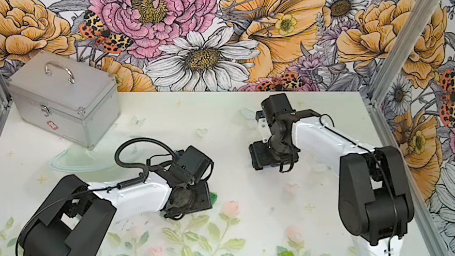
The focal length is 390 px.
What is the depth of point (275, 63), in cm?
119.0
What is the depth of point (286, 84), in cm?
126.3
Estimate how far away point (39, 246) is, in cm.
52.9
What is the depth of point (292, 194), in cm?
101.5
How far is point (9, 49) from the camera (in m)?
1.144
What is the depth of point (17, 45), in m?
1.128
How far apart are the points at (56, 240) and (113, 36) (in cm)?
71.1
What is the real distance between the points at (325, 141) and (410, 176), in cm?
58.9
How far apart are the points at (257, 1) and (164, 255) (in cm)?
68.3
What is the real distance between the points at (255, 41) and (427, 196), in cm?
62.2
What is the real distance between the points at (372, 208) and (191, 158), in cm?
33.8
